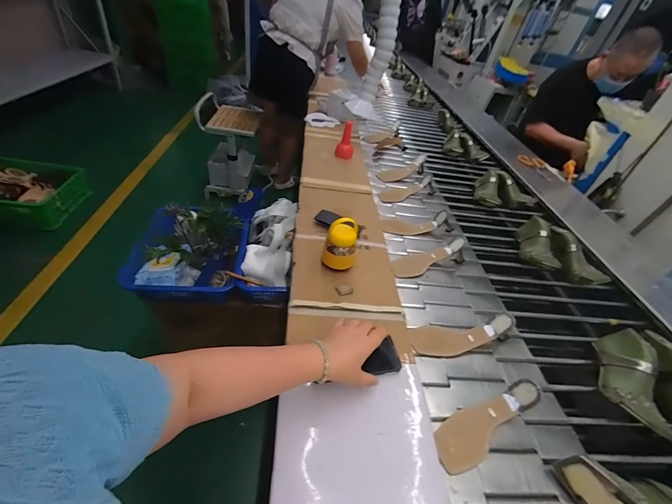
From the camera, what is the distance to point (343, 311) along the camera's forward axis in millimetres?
653

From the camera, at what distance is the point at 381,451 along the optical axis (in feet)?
1.52

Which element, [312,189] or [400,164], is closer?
[312,189]

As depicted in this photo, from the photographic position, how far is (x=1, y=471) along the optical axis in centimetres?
15.2

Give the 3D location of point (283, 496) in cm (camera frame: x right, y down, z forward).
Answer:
(-7.0, 32.7, 41.2)

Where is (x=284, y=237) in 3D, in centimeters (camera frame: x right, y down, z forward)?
(-15.7, -4.5, 94.7)

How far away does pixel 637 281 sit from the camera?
92.6 cm

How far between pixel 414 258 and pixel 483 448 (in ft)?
1.51

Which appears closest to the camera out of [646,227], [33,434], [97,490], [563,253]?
[33,434]

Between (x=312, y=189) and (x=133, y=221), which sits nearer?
(x=312, y=189)

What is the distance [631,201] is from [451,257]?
0.87 metres

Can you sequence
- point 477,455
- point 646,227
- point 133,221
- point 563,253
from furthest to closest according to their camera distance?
1. point 133,221
2. point 646,227
3. point 563,253
4. point 477,455

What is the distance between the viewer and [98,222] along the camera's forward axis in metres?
1.78

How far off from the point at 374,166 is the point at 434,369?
0.87 metres

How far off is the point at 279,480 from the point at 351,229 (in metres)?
0.47

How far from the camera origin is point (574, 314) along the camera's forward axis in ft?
2.66

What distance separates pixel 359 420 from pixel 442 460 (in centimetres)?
16.0

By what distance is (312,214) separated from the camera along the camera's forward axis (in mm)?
869

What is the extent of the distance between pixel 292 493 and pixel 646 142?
1.61m

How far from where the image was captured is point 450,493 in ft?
1.56

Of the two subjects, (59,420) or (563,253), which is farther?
(563,253)

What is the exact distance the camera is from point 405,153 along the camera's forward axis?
1.39 m

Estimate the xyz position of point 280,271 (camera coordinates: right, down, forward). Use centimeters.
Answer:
(-16.7, 5.9, 92.7)
